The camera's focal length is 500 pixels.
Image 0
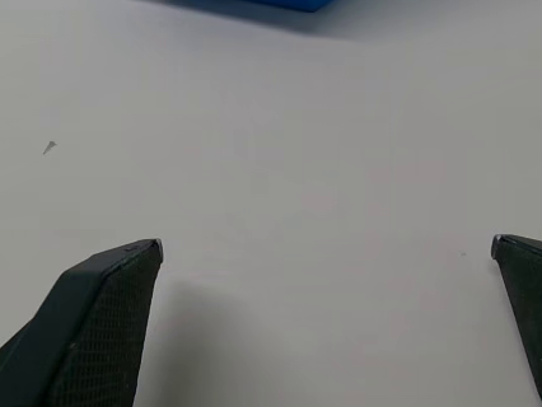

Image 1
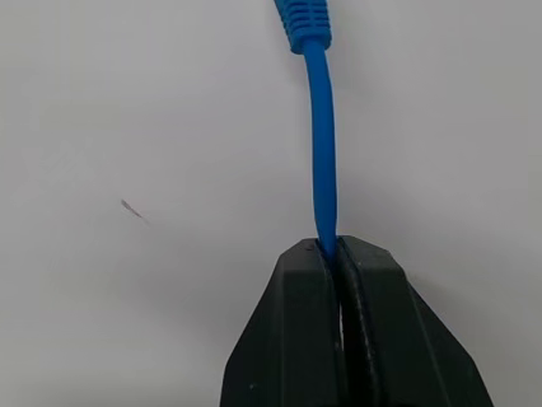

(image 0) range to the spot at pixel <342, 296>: 10.7 cm
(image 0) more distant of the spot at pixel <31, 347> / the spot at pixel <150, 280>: the spot at pixel <150, 280>
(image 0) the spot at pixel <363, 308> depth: 10.5 cm
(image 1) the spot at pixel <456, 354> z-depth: 6.6 cm
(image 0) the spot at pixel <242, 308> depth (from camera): 10.9 cm
